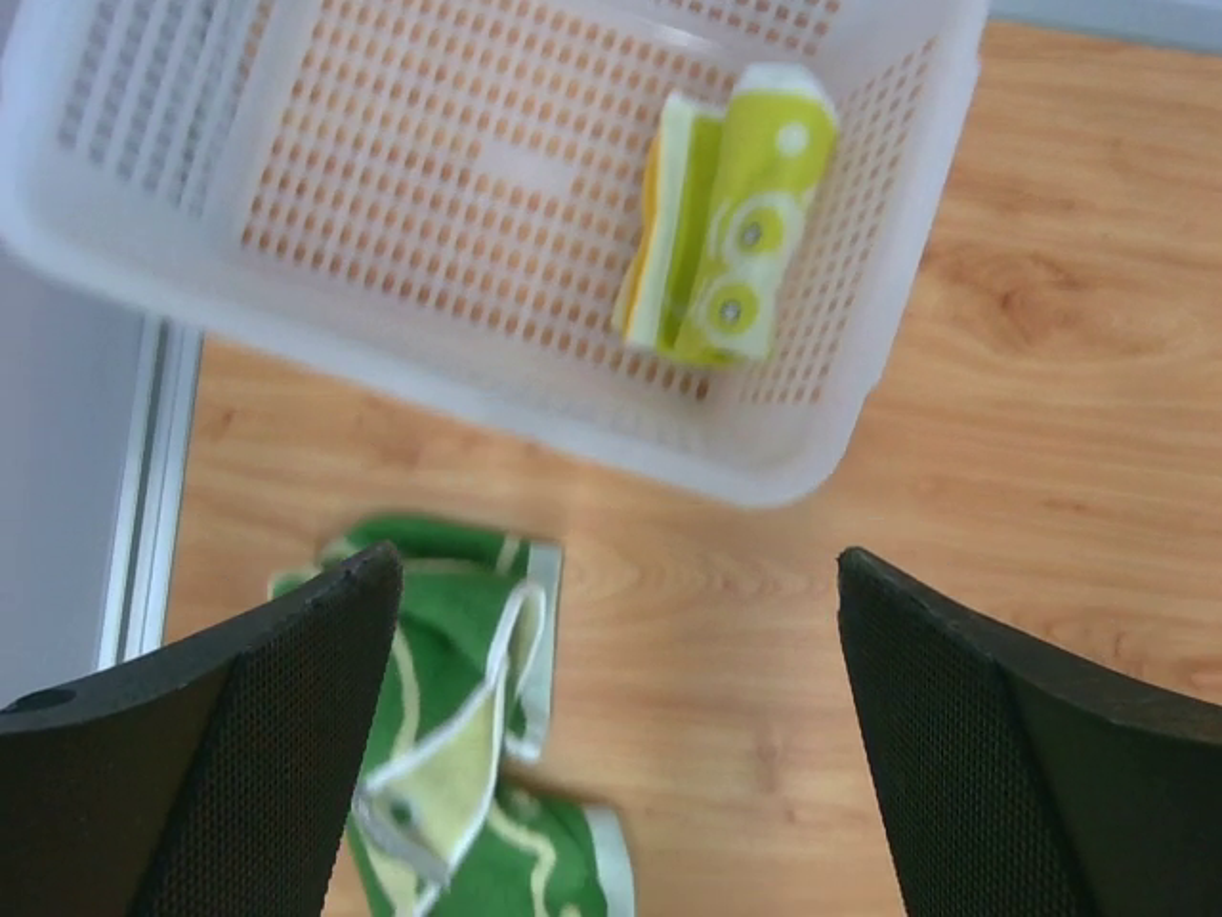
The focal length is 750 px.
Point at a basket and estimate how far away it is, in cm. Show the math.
Location: (480, 409)
Opposite edges: (12, 253), (921, 253)
Apparent size = 921 - 12 = 909 px
Real size ≈ 35.1 cm
Depth = focal length × real size / apparent size = 750 × 35.1 / 909 = 29.0 cm
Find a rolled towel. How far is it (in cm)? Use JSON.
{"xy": [726, 218], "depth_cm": 34.6}
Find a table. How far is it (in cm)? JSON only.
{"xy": [993, 480], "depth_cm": 40.7}
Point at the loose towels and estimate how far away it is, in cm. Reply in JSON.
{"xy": [468, 767], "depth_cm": 32.6}
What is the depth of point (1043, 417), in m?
0.41
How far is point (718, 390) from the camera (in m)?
0.38
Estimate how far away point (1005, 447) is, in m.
0.41
